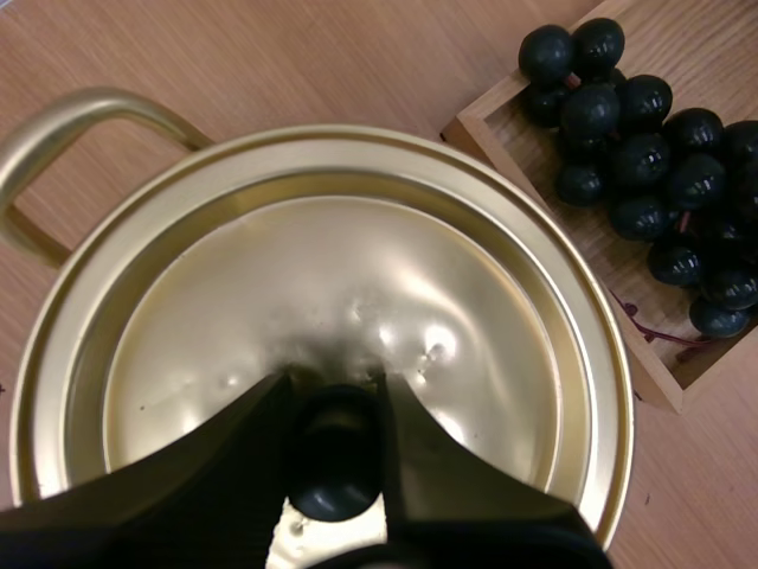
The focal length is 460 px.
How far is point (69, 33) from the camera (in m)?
0.185
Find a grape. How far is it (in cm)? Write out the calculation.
Location: (646, 178)
Edges: (640, 134), (640, 187)
Size in the image = 187 - 134 = 53 px
Real size ≈ 1.9 cm
Distance = focal length · real size / size in the image = 460 · 1.9 / 53 = 16.5 cm
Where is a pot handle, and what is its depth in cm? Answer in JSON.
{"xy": [71, 117], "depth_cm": 10.2}
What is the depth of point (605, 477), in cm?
13.4
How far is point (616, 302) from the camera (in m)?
0.195
